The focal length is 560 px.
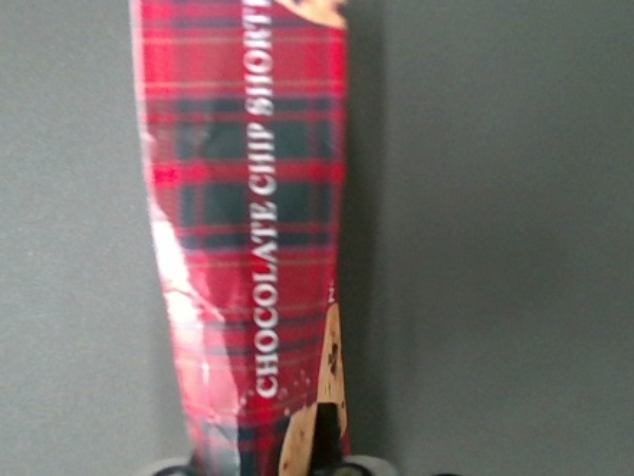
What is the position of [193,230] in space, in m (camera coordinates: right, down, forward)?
(-0.023, -0.001, 0.103)

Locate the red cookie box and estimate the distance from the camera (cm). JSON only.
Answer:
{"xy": [249, 180], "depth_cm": 10.3}

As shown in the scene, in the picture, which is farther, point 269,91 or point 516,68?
point 516,68

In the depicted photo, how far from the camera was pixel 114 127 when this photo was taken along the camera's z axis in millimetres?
181

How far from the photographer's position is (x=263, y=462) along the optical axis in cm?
11.0

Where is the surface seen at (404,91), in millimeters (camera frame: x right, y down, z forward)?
(30, -51, 195)

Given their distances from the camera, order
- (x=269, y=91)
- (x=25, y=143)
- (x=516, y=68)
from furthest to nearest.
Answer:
(x=516, y=68) > (x=25, y=143) > (x=269, y=91)

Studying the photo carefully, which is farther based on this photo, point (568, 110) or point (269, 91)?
point (568, 110)

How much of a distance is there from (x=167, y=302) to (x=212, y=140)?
0.108ft

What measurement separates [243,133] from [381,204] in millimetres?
103

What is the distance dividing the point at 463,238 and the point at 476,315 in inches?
1.15

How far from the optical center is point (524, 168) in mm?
203

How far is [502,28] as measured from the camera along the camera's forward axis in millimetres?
198

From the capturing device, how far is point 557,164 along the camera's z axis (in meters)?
0.205

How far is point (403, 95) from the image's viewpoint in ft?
0.640

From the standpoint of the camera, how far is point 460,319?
8.04 inches

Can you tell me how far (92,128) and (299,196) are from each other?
0.344 feet

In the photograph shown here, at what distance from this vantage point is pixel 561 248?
0.208 meters
